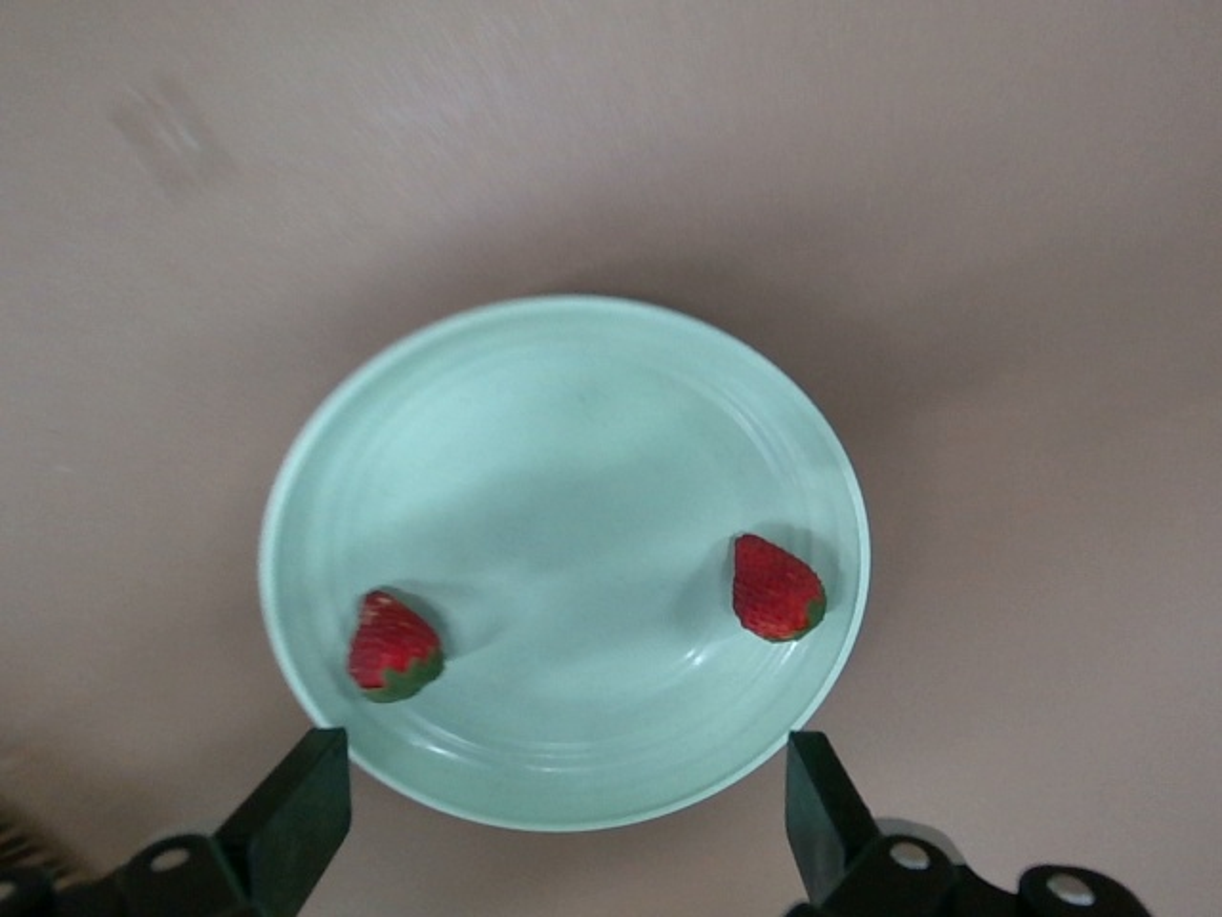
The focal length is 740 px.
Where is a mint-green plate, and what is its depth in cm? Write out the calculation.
Location: (545, 467)
Edges: (260, 563), (867, 563)
Apparent span = 867 − 260 = 607 px
Actual span ≈ 19.4 cm
Distance from the camera = focal length × actual span / apparent span = 740 × 19.4 / 607 = 23.7 cm
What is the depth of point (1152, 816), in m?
0.34
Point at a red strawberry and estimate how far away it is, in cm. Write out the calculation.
Location: (778, 591)
Edges: (779, 549), (779, 640)
Apparent span = 640 − 549 = 91 px
Actual span ≈ 3.1 cm
Distance from the camera = focal length × actual span / apparent span = 740 × 3.1 / 91 = 25.2 cm
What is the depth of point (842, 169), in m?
0.23
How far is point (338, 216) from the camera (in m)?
0.22
